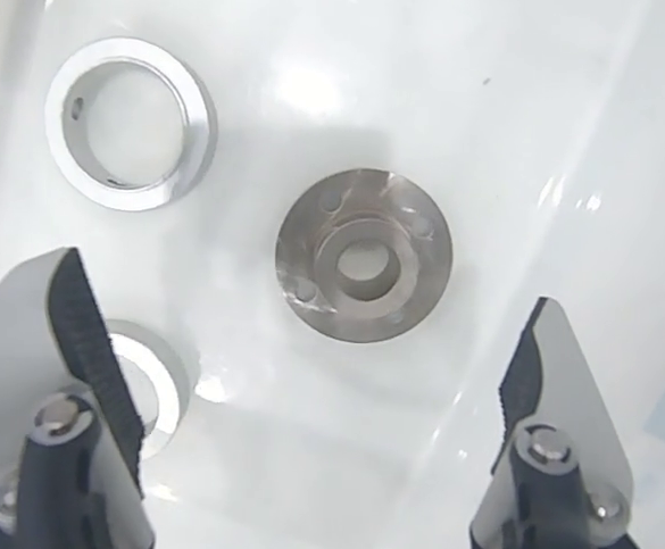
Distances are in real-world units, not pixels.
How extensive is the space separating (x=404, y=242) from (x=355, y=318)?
0.029 metres

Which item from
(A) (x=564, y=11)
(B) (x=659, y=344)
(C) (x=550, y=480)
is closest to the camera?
(C) (x=550, y=480)

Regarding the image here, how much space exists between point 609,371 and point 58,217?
0.197 m

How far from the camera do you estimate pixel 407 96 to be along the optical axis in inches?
6.74

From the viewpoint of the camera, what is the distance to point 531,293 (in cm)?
18.6

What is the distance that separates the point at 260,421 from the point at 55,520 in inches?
4.93

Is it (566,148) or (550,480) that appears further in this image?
(566,148)

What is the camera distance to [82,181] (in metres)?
0.165

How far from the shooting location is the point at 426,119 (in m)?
0.173

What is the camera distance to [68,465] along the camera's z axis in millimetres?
79

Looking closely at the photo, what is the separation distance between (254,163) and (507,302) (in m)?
0.096

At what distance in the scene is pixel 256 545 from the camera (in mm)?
207

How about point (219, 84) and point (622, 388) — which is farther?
point (622, 388)

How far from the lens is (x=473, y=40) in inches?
6.61

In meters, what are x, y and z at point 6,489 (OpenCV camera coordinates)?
(-0.049, 0.032, 0.077)

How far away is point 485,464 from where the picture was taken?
0.656ft

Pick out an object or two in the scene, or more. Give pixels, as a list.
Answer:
- bright silver metal ring (131, 124)

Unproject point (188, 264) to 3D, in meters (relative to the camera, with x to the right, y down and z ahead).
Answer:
(-0.049, -0.003, 0.182)
